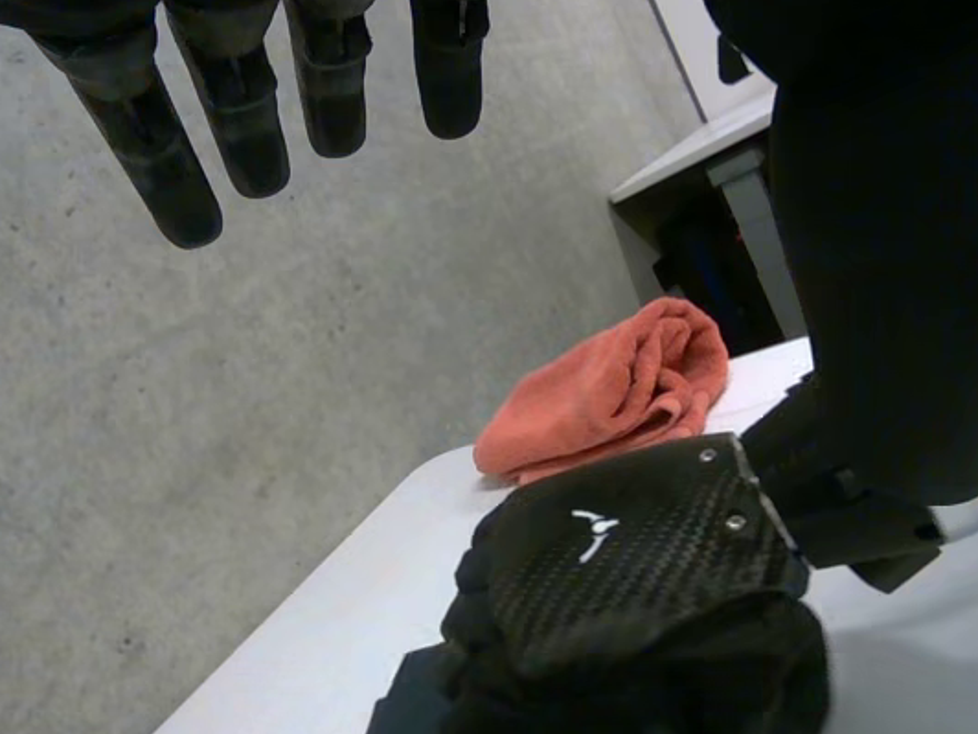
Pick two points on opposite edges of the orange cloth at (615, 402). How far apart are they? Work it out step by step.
Real size ≈ 24.6 cm
Edges: (492, 473), (721, 341)
Apparent size = √((721 - 492)² + (473 - 341)²) = 264 px
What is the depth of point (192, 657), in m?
0.68
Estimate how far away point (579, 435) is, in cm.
62.3
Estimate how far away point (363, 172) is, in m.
1.05
